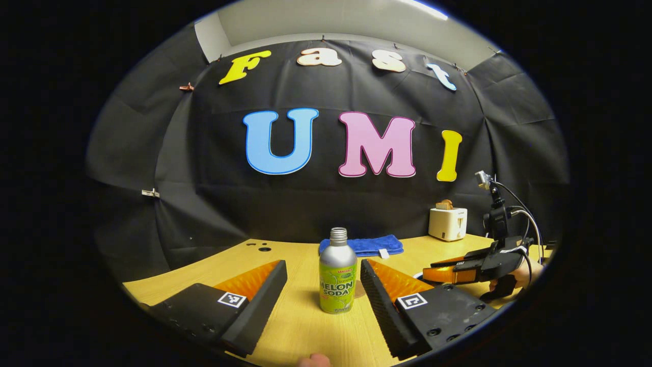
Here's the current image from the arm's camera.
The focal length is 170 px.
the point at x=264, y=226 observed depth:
61.6 cm
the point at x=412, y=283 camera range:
8.3 cm
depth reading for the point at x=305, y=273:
38.4 cm
